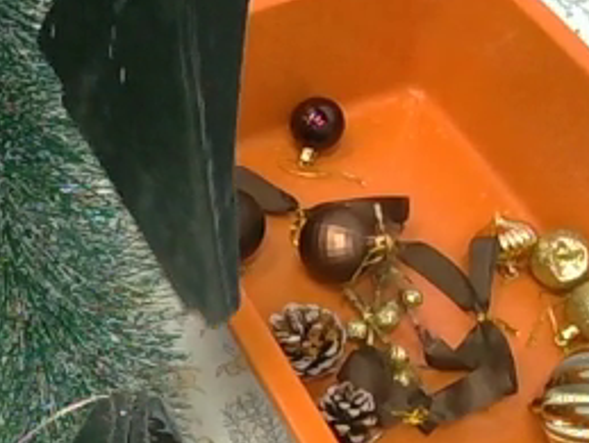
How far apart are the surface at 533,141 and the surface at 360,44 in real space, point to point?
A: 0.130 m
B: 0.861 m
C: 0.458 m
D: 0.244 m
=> A: 0.130 m
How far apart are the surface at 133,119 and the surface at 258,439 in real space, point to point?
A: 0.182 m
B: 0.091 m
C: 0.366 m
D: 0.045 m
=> C: 0.366 m
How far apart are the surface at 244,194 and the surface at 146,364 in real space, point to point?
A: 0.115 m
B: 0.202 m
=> B: 0.202 m
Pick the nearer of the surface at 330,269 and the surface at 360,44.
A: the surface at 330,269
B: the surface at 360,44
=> A: the surface at 330,269
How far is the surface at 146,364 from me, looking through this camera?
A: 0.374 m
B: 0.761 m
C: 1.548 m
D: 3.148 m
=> A: 0.374 m
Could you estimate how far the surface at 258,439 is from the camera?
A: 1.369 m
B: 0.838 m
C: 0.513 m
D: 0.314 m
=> C: 0.513 m
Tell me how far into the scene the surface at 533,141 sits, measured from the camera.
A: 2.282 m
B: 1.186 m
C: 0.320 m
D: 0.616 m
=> D: 0.616 m
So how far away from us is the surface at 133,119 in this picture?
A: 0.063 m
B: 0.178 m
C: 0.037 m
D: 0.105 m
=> B: 0.178 m
